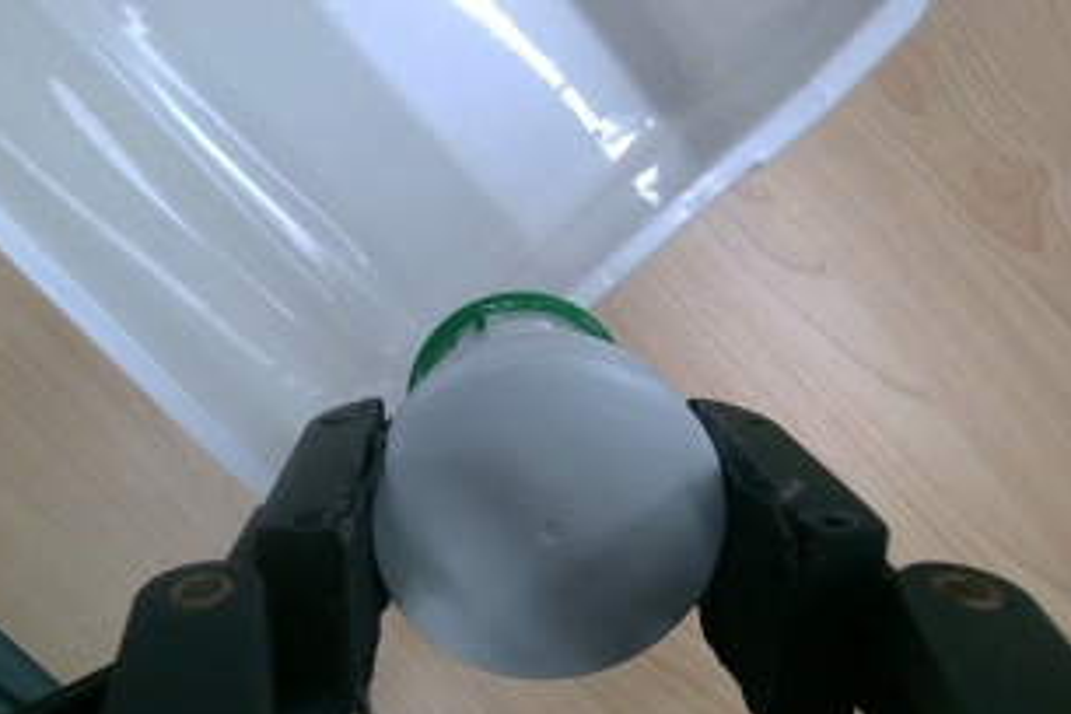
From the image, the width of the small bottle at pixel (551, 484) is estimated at 40mm.
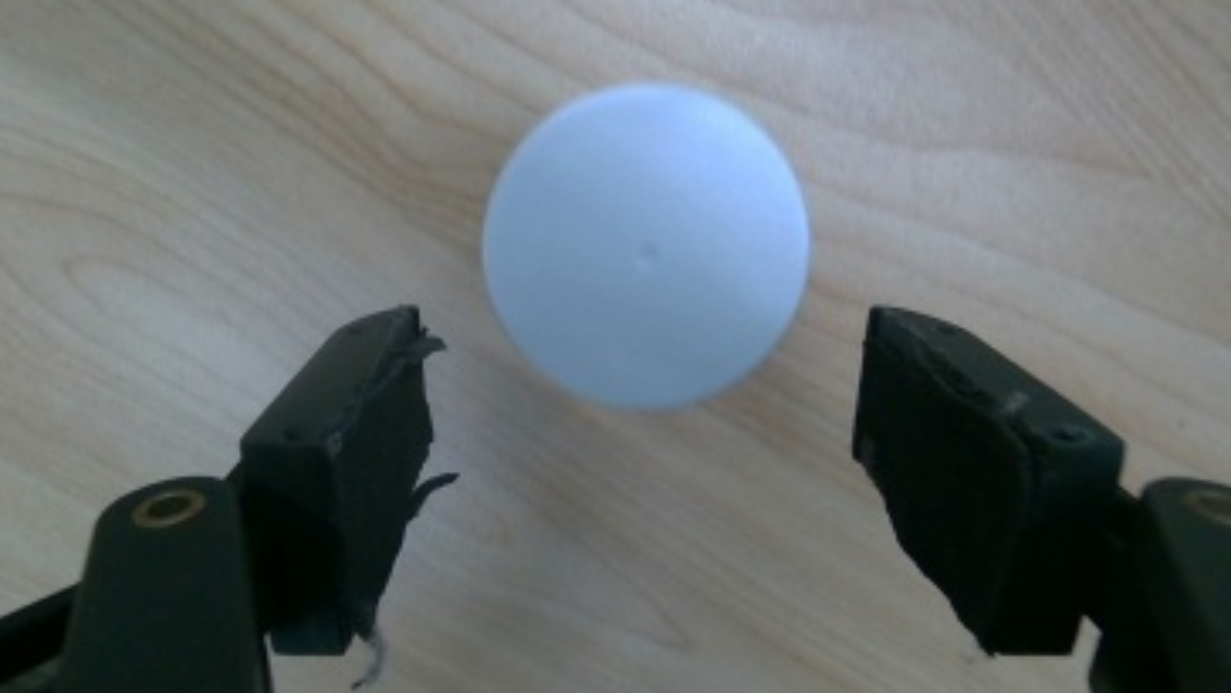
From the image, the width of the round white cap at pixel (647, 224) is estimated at 39mm.
